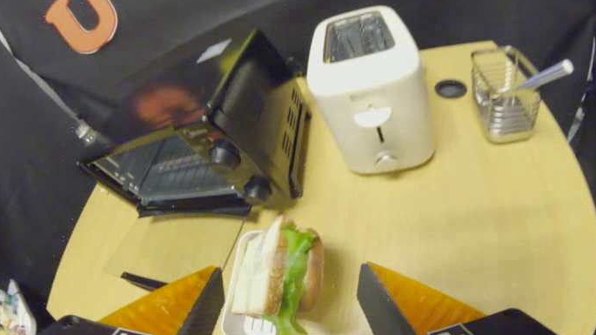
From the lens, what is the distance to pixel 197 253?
0.389 meters

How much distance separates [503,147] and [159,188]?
1.872 feet

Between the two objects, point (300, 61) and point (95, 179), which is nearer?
point (95, 179)

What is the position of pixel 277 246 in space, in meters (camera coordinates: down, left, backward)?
(0.072, 0.015, -0.215)

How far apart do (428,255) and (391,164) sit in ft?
0.441

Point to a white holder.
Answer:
(243, 326)

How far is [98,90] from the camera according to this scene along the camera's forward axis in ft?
2.614

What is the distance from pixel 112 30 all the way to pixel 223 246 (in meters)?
0.770

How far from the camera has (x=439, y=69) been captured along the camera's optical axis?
0.483 meters

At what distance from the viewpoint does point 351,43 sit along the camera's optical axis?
0.335 meters

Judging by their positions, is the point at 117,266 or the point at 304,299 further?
the point at 117,266

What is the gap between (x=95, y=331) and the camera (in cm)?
5.8

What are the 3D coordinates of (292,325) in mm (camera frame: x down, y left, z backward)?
(143, 2, -189)

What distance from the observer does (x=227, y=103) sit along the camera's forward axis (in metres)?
0.280

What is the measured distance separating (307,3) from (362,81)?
41.4cm

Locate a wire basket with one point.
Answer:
[505,95]

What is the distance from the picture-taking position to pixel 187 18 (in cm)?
58.0

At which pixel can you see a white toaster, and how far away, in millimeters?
[371,95], 262 millimeters

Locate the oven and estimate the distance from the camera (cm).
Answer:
(205, 130), 26.0 cm

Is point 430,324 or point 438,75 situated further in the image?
point 438,75

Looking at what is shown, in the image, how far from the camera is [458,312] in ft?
0.280
